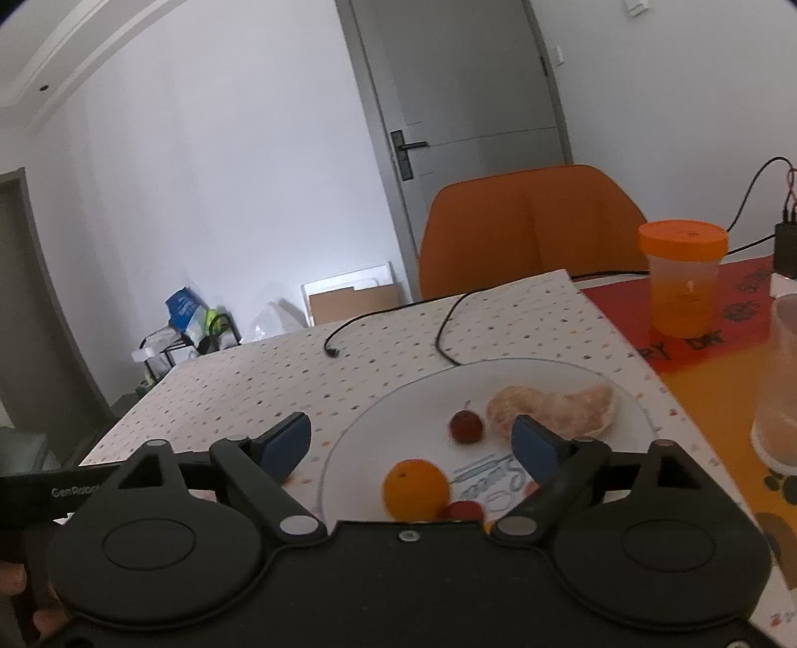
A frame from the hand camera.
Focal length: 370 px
* **closer to viewer the white plate at (379, 424) vs the red fruit at (464, 510):** The red fruit
* **gripper opening for the dark red cherry at (466, 426):** 2.6 centimetres
* **the orange-lidded jar at (683, 277) distance from the white plate at (379, 424):** 31.1 centimetres
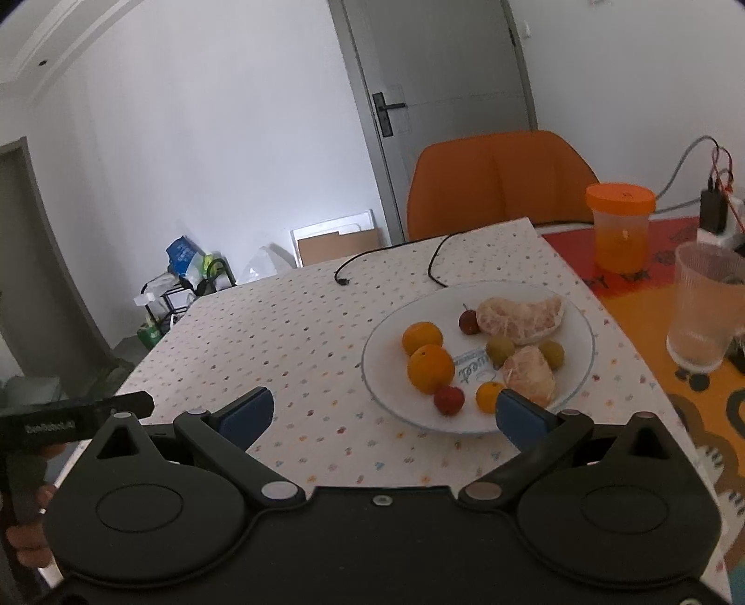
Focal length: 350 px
* **closer to viewer the small red fruit at (450, 399) vs the orange-lidded container at (619, 228):** The small red fruit
* **gripper opening for the small red fruit at (450, 399):** 2.5 centimetres
* **the white plate at (580, 326) distance from the larger peeled wedge at (522, 319):** 5.8 centimetres
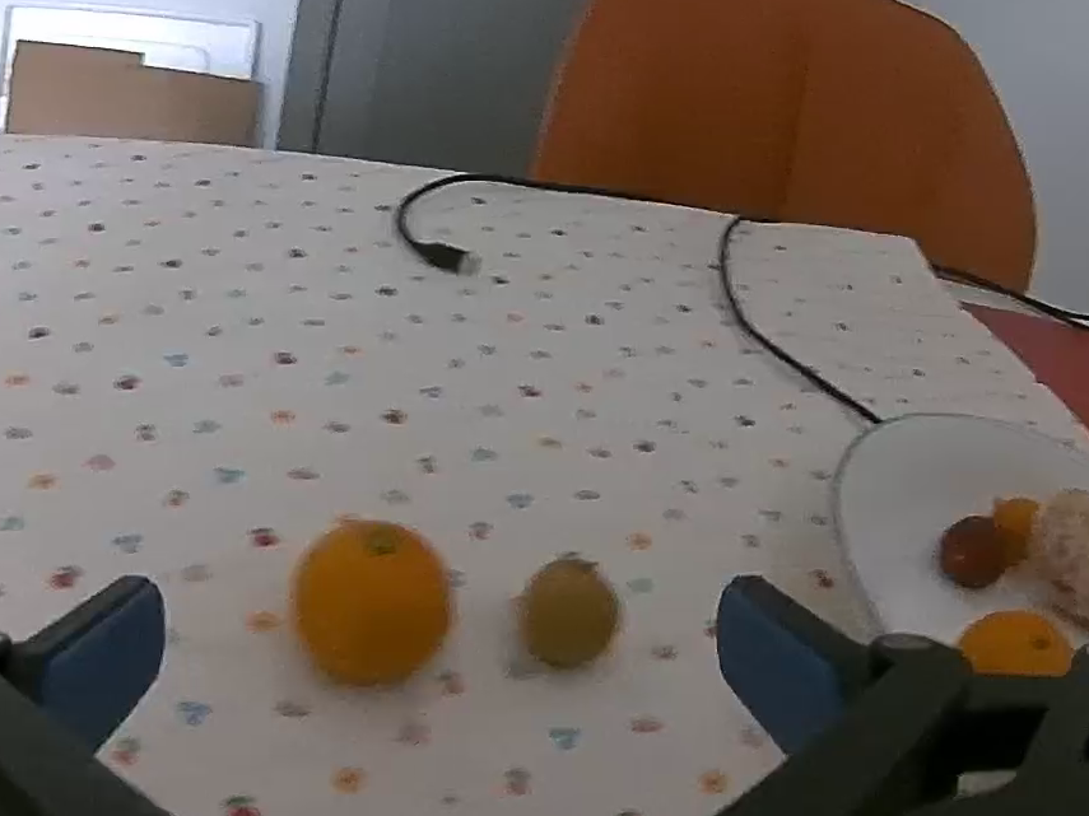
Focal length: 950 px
* **closer to viewer the small green-brown fruit at (567, 612) vs the orange chair at (787, 101):** The small green-brown fruit
* **gripper opening for the small green-brown fruit at (567, 612):** 2.8 centimetres
* **the orange chair at (787, 101) distance from the small green-brown fruit at (567, 612):** 63.8 centimetres
